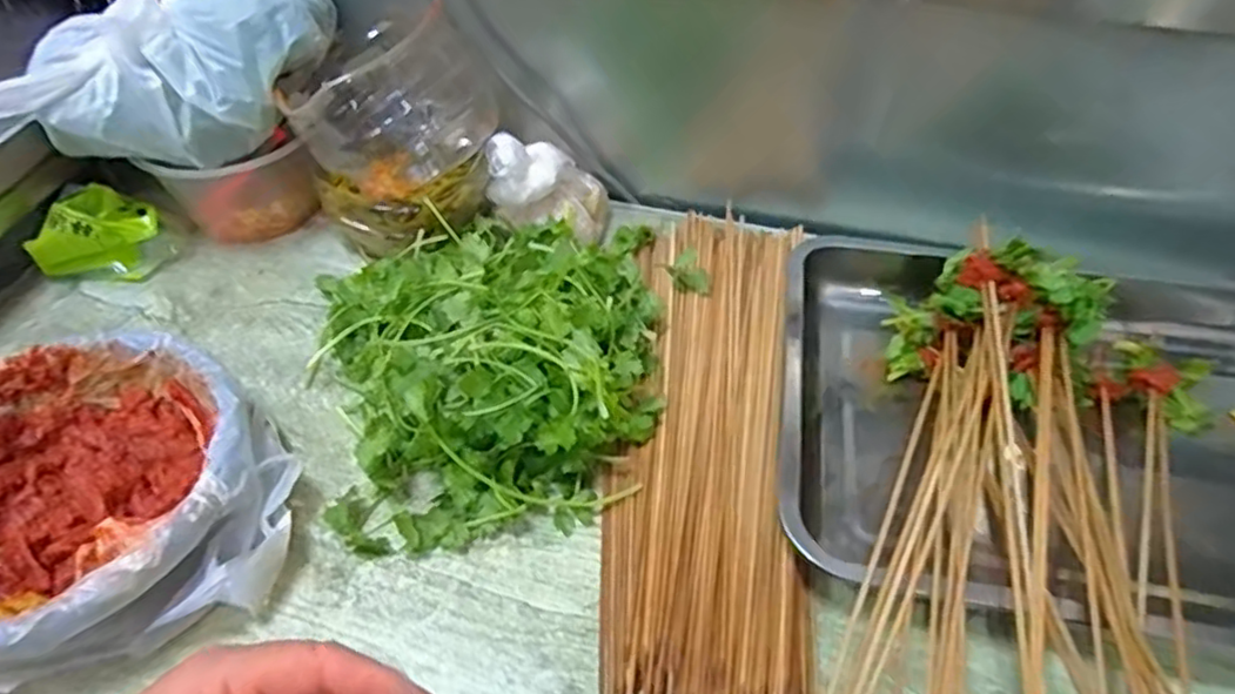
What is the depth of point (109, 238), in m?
0.59
